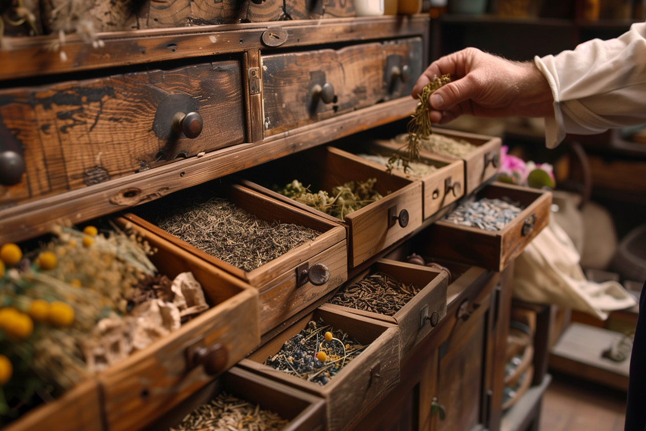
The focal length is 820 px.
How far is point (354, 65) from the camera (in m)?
1.16
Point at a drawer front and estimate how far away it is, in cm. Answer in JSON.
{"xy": [334, 81], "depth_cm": 113.5}
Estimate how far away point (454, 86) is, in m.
1.13
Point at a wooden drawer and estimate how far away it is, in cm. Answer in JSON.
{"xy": [284, 266], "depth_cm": 91.4}
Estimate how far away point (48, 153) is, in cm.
83.9
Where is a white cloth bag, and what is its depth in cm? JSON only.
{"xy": [563, 276], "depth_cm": 146.3}
